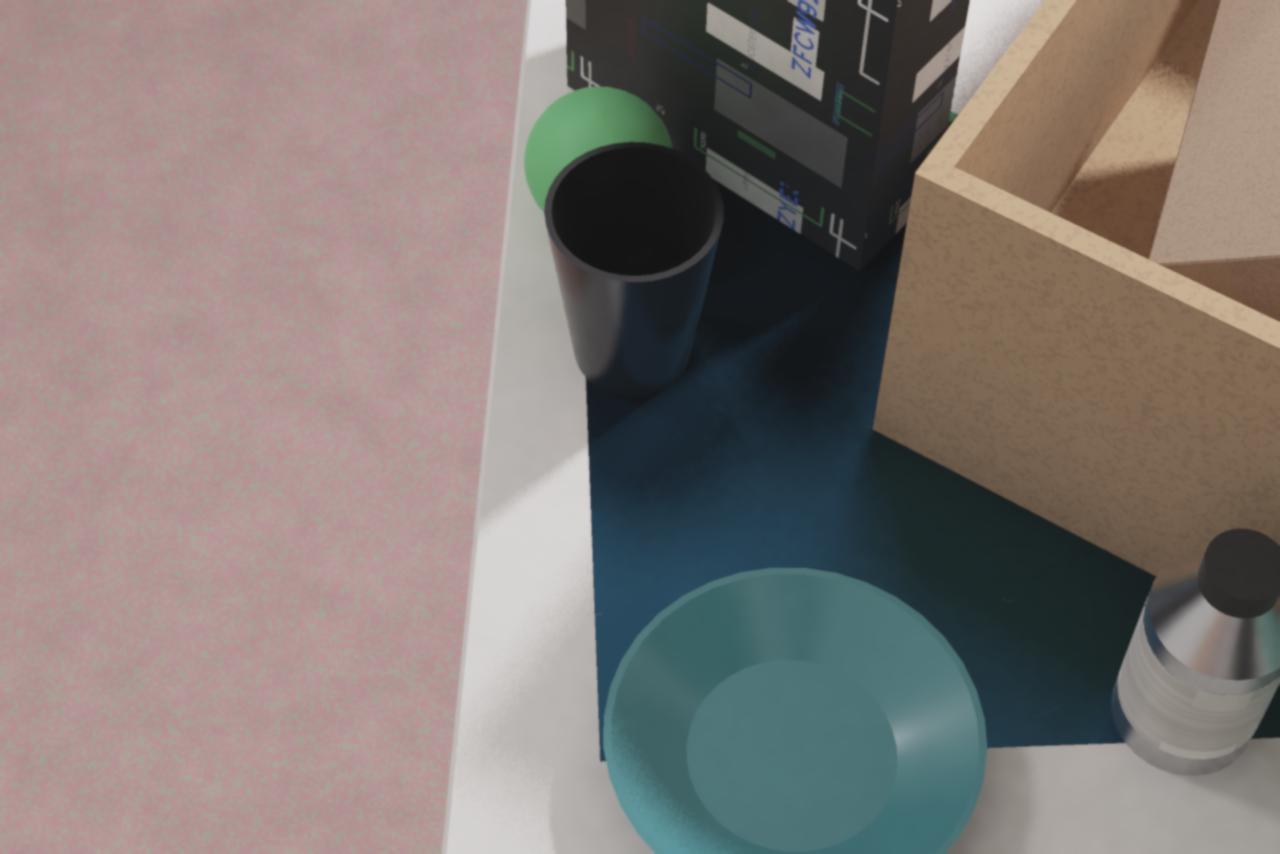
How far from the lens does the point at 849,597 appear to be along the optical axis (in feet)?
3.136

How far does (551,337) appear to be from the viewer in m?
1.049

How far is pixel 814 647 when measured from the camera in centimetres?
95.7

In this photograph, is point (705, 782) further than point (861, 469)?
No

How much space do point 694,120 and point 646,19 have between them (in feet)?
0.177

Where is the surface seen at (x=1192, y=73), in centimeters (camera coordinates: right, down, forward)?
(26.2, -16.8, 113.5)

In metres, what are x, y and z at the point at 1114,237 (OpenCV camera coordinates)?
(0.214, -0.086, 1.080)

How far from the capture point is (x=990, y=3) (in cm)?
116.4

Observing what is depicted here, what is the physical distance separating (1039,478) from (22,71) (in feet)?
5.421

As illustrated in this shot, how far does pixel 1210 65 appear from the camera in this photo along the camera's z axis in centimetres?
98.7

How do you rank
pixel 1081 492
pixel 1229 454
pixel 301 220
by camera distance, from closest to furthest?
pixel 1229 454
pixel 1081 492
pixel 301 220

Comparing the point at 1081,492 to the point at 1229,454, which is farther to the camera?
the point at 1081,492

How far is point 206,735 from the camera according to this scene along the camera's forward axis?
78.07 inches

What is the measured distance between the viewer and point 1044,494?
3.239 feet

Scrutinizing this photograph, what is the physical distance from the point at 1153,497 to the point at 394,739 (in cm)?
113.7

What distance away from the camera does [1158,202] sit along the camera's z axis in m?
1.091

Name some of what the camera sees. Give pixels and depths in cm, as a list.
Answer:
- plate [794,722]: 94.1 cm
- cup [633,234]: 102.3 cm

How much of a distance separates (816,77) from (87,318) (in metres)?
1.358
